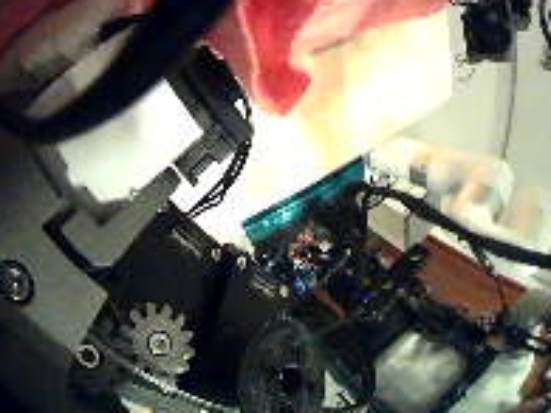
What's the as-the-crow-flies distance from the surface at (255, 148) to the surface at (334, 106)? A rough figure will do. -> roughly 159 mm
What's the as-the-crow-flies distance from the surface at (442, 106) to the surface at (399, 120)? A rough figure will do. -> roughly 846 mm
What's the as-the-crow-flies distance from the surface at (275, 128) to the surface at (425, 94)? A rough figure will do. -> roughly 443 mm
Looking at this photo, would you say the surface at (425, 94) is nearer to the camera than the surface at (334, 106)? Yes or no? -> No
